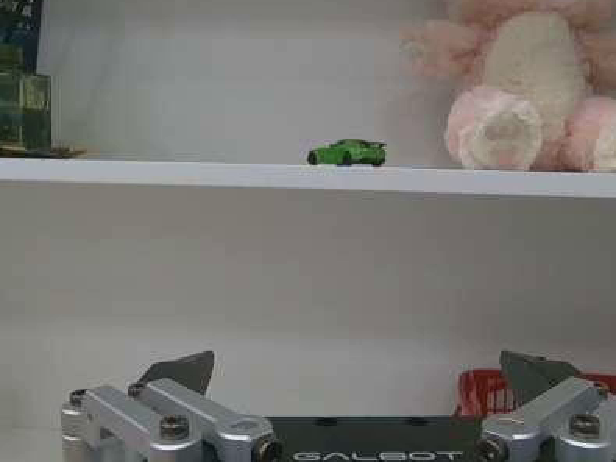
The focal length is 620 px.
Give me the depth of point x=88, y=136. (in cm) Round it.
Approx. 75 cm
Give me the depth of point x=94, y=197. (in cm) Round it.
Approx. 76 cm
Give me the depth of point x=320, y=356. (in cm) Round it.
Approx. 74 cm
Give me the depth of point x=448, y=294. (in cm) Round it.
Approx. 72 cm
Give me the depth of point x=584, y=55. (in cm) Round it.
Approx. 58 cm
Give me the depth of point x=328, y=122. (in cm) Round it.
Approx. 71 cm
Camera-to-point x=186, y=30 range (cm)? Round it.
Approx. 73 cm
